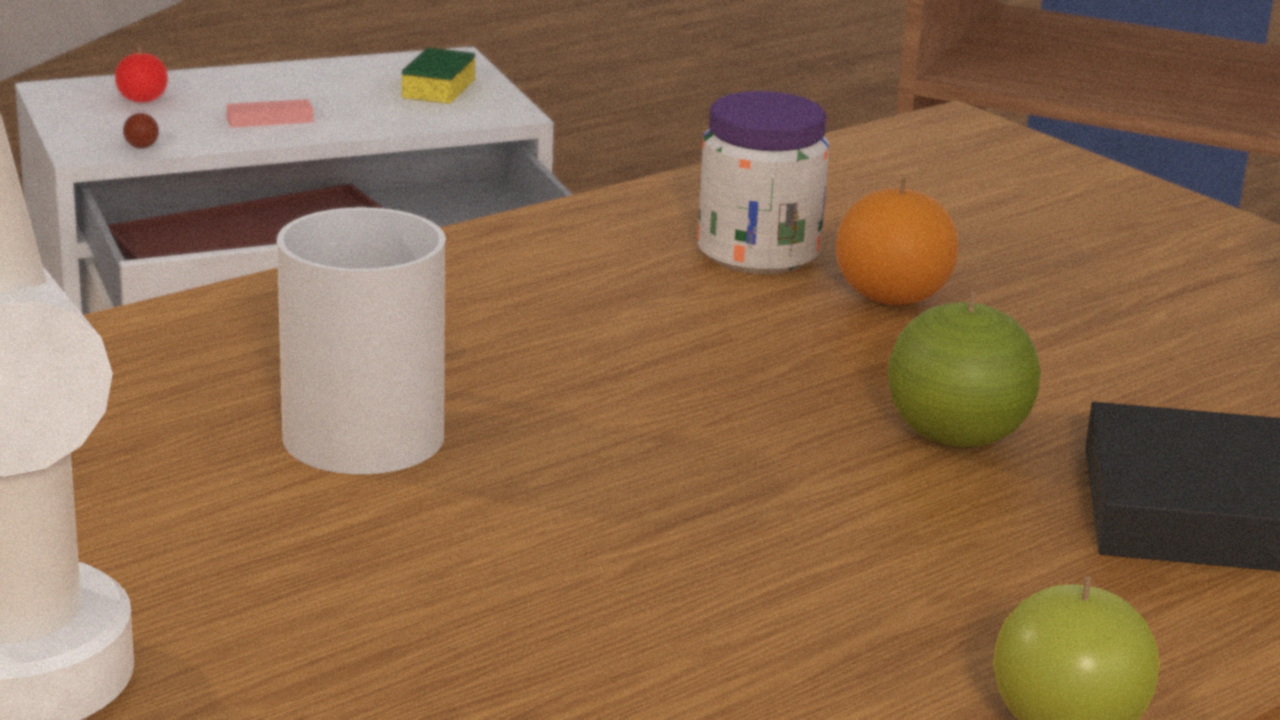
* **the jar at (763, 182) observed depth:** 137 cm.
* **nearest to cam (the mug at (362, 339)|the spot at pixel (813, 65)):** The mug at (362, 339).
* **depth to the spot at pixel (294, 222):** 116 cm.
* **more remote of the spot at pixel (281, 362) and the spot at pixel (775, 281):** The spot at pixel (775, 281).
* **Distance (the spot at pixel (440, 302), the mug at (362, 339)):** 5 cm.
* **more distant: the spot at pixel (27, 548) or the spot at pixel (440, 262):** The spot at pixel (440, 262).
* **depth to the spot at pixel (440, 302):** 115 cm.
